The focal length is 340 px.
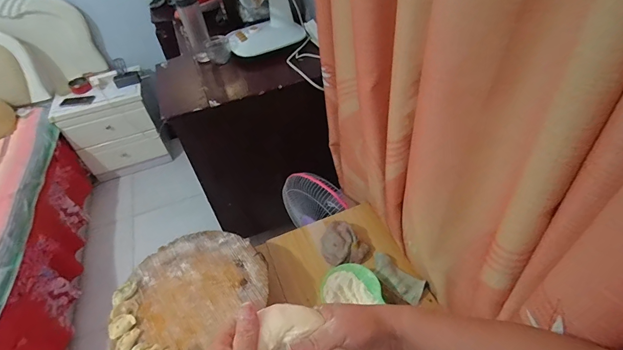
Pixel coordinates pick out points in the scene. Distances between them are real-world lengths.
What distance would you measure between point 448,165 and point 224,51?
0.998m

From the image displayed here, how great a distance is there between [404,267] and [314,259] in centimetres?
26.1

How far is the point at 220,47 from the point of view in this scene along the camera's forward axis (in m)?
1.283

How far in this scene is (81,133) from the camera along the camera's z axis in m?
1.867

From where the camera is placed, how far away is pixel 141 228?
1836mm

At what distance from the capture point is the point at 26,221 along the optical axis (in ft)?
4.436

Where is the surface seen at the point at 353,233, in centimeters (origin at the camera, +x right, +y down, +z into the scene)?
(12.3, 17.0, 98.2)

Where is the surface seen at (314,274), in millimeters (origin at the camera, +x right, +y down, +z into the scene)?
(10, 290, 988)

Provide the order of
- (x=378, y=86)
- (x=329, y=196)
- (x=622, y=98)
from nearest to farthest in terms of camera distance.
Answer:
(x=622, y=98) → (x=378, y=86) → (x=329, y=196)

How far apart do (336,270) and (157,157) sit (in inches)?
64.43

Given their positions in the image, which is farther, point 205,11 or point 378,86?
point 205,11

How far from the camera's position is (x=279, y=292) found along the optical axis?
0.938m

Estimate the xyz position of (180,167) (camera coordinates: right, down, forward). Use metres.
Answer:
(-0.808, -0.044, 2.116)

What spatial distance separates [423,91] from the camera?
543 mm

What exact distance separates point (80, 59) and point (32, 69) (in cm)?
24.8

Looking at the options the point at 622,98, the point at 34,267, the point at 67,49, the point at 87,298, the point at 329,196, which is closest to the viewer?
the point at 622,98

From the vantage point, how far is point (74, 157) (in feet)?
6.146

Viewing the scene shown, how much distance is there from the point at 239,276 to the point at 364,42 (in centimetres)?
59.5

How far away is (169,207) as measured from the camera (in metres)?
1.945

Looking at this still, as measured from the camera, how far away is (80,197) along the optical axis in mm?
1806

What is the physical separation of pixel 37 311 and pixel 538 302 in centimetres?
157.3

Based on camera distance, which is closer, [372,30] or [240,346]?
[240,346]
